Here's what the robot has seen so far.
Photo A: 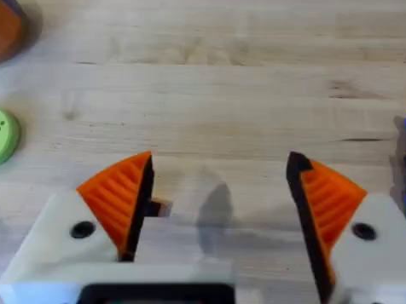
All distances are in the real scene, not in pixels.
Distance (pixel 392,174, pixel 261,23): 10.9 inches.
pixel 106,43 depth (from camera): 18.6 inches.
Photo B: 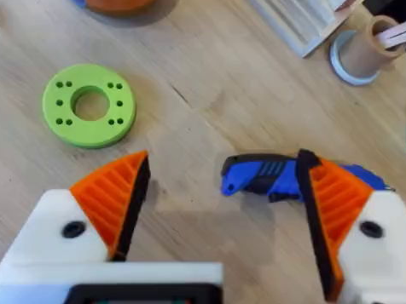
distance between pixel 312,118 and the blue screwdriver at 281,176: 4.4 inches.
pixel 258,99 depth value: 15.4 inches.
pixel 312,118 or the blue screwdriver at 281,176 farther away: Pixel 312,118.
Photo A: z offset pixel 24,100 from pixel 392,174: 3.0 inches.
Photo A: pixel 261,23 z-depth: 17.9 inches.
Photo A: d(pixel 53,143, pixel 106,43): 6.6 inches.
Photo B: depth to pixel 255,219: 14.3 inches.
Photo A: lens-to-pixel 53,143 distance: 17.6 inches.
